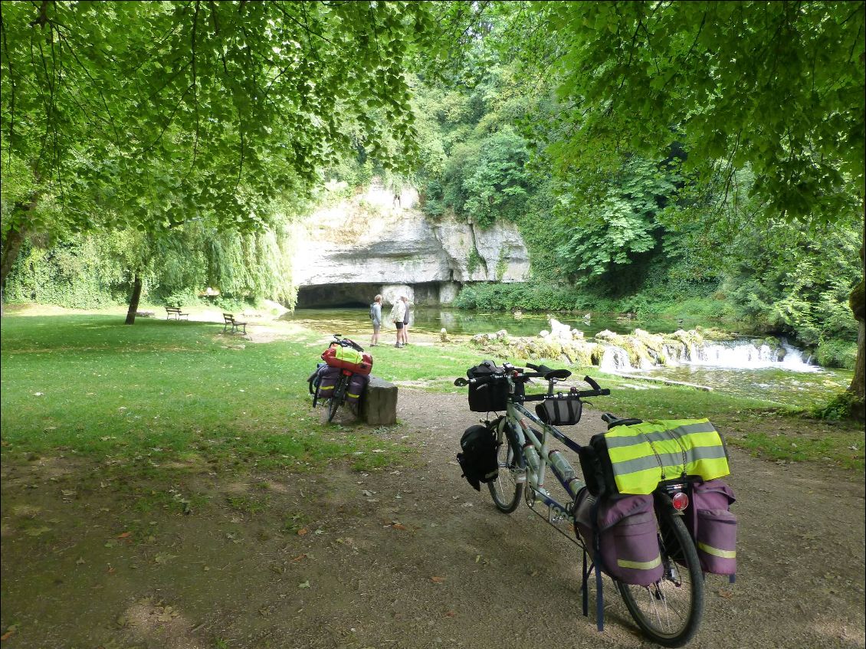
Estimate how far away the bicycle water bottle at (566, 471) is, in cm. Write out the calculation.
Edge pixels: (549, 451), (578, 492)
Physical span: about 28.0 cm
Span in pixels = sqrt((578 - 549)^2 + (492 - 451)^2) = 50 px
Focal length: about 500 px
Distance from the camera = focal length * physical span / span in pixels = 500 * 28.0 / 50 = 280.0 cm
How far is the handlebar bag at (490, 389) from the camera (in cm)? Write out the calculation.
Edge pixels: (487, 360), (487, 412)
Physical span: about 36.0 cm
Span in pixels = 412 - 360 = 52 px
Distance from the camera = focal length * physical span / span in pixels = 500 * 36.0 / 52 = 346.2 cm
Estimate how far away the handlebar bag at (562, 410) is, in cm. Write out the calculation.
Edge pixels: (535, 412), (582, 410)
Physical span: about 27.6 cm
Span in pixels = sqrt((582 - 535)^2 + (412 - 410)^2) = 47 px
Distance from the camera = focal length * physical span / span in pixels = 500 * 27.6 / 47 = 293.6 cm
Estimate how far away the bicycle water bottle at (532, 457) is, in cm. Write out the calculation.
Edge pixels: (530, 443), (536, 471)
Physical span: about 17.8 cm
Span in pixels = sqrt((536 - 530)^2 + (471 - 443)^2) = 29 px
Distance from the camera = focal length * physical span / span in pixels = 500 * 17.8 / 29 = 306.9 cm
